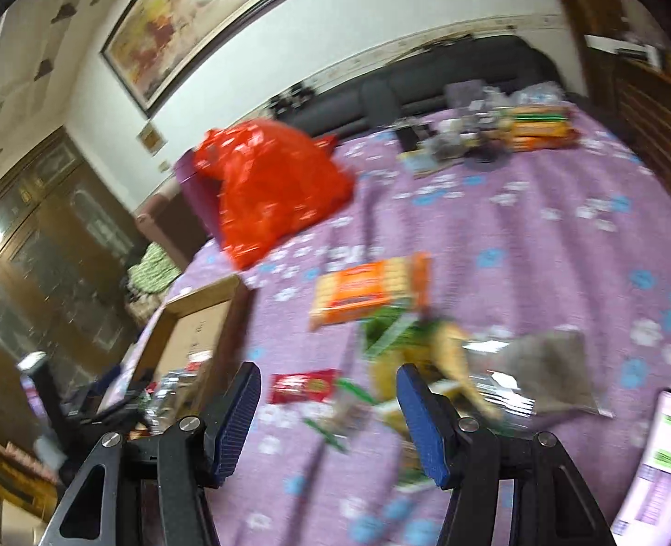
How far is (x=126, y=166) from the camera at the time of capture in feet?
7.764

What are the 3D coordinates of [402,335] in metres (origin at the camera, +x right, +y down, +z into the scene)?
(0.047, 0.043, 0.190)

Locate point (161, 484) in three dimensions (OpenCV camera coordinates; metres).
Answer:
(-0.041, 0.049, 0.044)

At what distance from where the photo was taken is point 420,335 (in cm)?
19.2

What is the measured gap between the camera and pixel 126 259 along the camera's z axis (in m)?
2.744

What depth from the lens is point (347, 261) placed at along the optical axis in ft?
1.146

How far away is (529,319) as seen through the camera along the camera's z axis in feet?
0.605

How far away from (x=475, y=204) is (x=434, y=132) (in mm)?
249

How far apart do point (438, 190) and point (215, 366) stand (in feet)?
1.179

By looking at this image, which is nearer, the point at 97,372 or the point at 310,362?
the point at 310,362

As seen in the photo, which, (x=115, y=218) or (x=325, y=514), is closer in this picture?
(x=325, y=514)

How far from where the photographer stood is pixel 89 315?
221.4 cm

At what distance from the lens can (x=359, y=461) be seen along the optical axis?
6.88 inches

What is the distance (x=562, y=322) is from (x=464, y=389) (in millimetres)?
101

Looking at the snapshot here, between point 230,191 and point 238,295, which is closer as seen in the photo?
point 238,295

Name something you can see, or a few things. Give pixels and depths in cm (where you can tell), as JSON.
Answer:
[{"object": "red packet", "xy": [304, 386], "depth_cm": 24.6}, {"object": "grey foil bag", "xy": [550, 372], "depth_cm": 12.1}, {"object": "pink-lit phone screen", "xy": [661, 465]}, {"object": "orange cracker pack", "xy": [369, 289], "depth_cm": 27.1}]

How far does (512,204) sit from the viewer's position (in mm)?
274

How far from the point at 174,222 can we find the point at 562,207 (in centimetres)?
162.0
